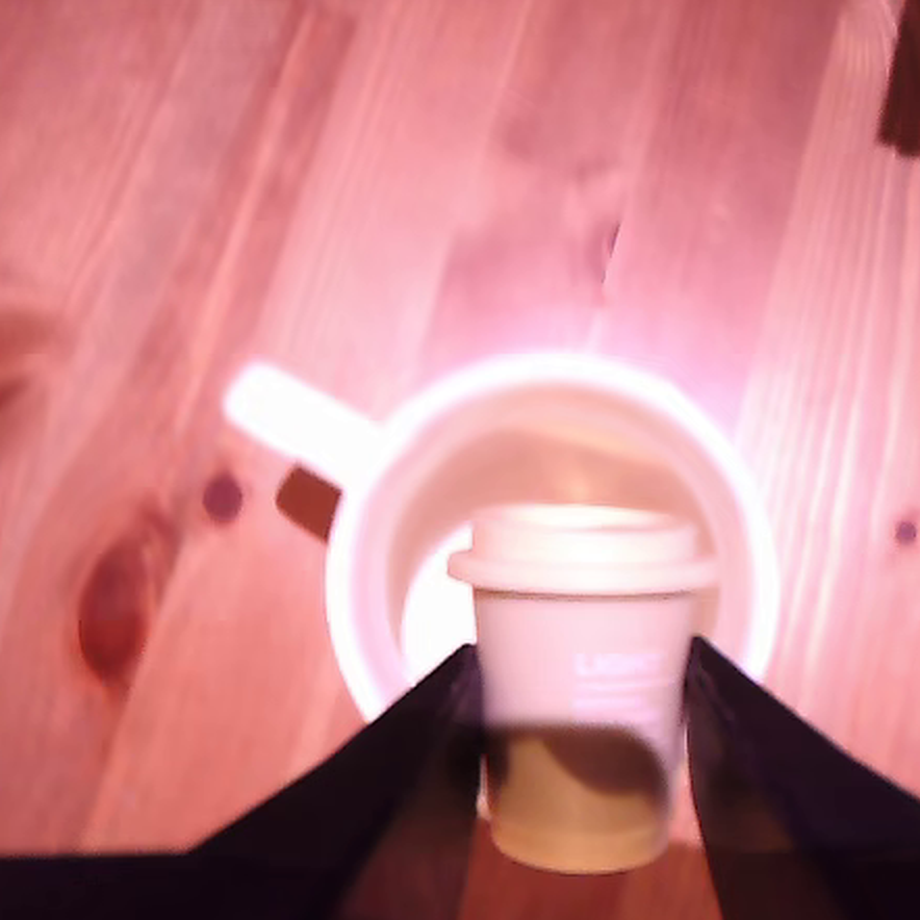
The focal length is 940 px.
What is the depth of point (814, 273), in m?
0.280
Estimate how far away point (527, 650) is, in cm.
11.1
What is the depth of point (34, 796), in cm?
25.5
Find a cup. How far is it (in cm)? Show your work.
Pixel: (583, 588)
Edge pixels: (583, 506), (583, 873)
Span in the image = 873 - 506 = 367 px
Actual span: about 4.4 cm
Distance = focal length * actual span / span in the image = 940 * 4.4 / 367 = 11.3 cm
